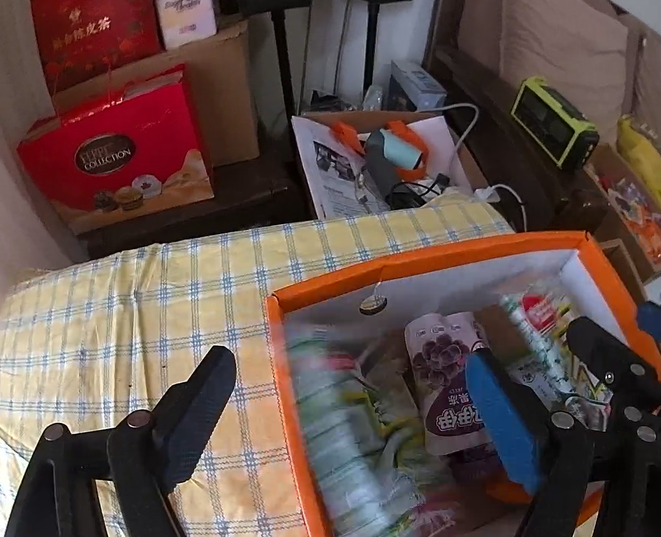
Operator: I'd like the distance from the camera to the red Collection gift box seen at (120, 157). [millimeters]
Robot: about 437 mm
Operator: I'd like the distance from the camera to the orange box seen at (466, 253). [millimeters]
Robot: about 201 mm
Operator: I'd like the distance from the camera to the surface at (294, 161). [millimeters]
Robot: about 628 mm
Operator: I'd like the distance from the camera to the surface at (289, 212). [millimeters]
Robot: about 612 mm
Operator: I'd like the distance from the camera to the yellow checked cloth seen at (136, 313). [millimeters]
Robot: about 246 mm
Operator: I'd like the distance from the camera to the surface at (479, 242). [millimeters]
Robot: about 202 mm
